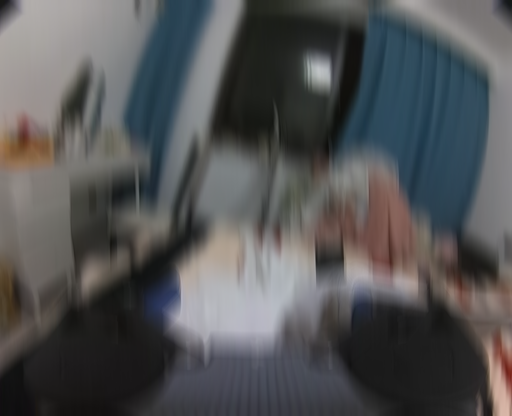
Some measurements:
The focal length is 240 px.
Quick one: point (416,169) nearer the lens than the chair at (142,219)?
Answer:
nope
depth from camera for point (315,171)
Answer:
about 1.51 meters
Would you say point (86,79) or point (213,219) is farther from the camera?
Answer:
point (213,219)
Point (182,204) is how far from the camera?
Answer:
about 1.21 meters
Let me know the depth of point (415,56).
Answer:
about 1.35 meters
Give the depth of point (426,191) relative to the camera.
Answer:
about 1.68 meters
